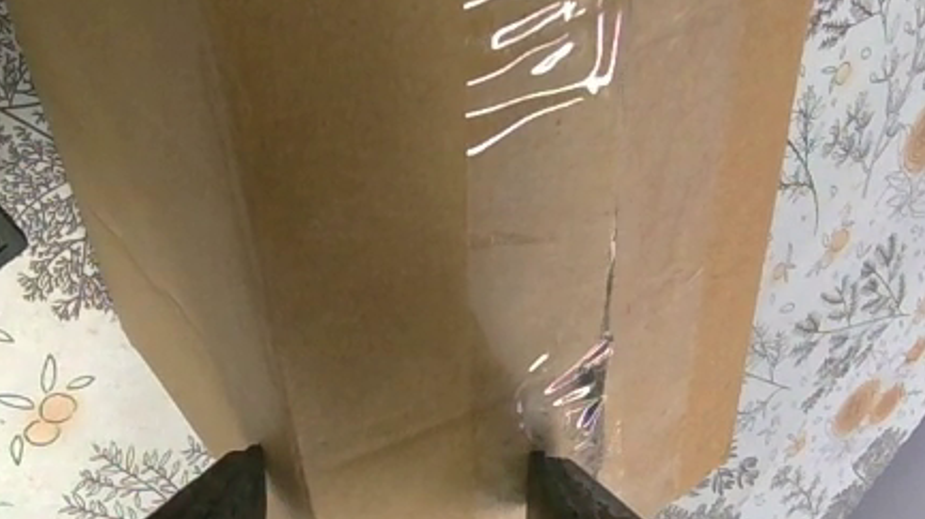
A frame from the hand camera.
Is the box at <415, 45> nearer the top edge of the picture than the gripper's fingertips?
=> Yes.
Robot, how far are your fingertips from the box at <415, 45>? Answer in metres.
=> Roughly 0.074 m.
